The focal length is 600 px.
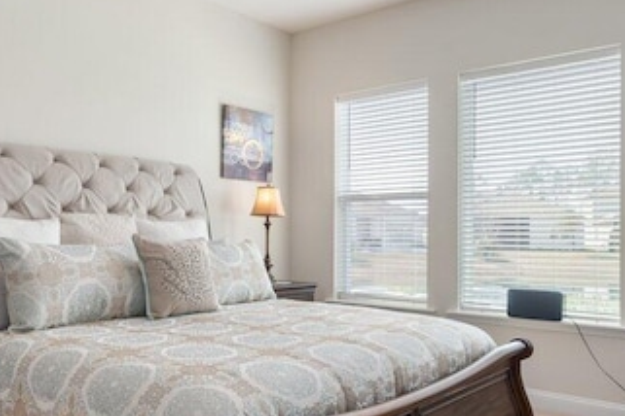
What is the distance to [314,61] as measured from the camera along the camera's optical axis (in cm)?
525

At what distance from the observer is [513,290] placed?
4.04 m

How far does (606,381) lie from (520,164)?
1.49 metres

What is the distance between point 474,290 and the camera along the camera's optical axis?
14.2 feet

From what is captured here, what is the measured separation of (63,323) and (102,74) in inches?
76.9

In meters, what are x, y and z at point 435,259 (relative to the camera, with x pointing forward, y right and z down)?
(4.47, 0.90, 0.39)

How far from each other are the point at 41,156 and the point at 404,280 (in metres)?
2.76

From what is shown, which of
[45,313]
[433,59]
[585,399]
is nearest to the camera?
[45,313]

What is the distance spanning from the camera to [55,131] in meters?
3.60

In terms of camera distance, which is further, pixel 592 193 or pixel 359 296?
pixel 359 296

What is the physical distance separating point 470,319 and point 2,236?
9.95 ft

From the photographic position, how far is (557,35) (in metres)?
4.01

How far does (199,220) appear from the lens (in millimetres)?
3929

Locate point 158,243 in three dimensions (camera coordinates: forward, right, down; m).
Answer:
(2.95, -0.77, 0.18)

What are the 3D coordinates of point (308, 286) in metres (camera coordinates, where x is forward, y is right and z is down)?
(4.49, -0.04, 0.60)

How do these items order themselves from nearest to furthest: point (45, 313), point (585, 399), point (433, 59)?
point (45, 313) → point (585, 399) → point (433, 59)

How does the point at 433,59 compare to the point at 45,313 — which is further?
the point at 433,59

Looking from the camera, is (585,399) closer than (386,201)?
Yes

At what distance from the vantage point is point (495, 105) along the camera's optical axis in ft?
14.1

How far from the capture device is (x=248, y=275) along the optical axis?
3.45 metres

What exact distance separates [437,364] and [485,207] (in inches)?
85.6

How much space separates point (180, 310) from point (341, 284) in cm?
238

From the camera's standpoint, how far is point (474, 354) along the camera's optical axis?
8.68ft
